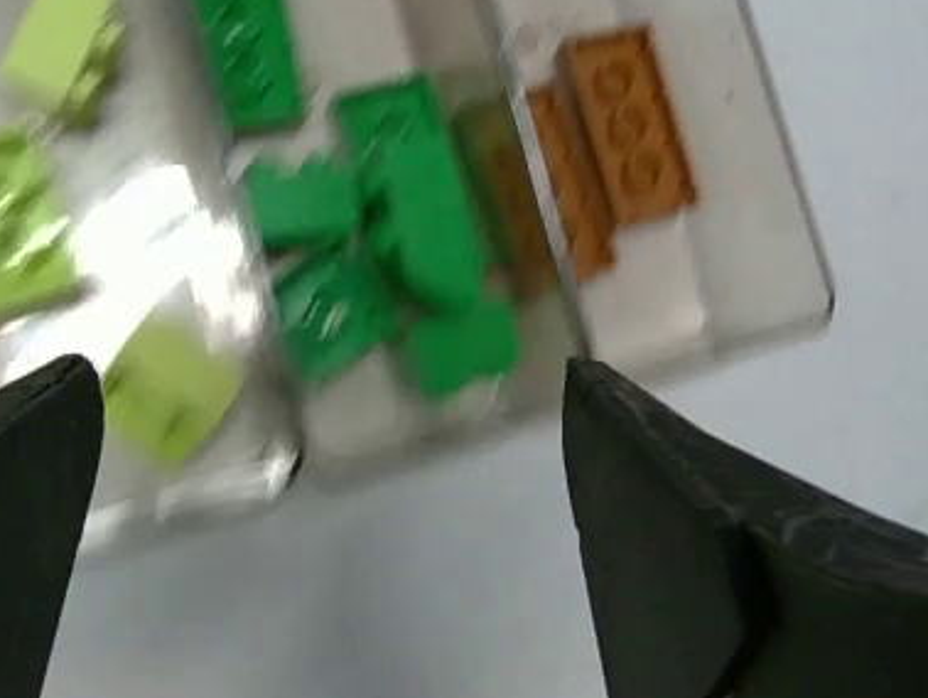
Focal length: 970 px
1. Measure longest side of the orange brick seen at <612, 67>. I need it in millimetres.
close to 63mm
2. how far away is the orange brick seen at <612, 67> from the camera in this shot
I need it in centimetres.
Maybe 31.8cm.
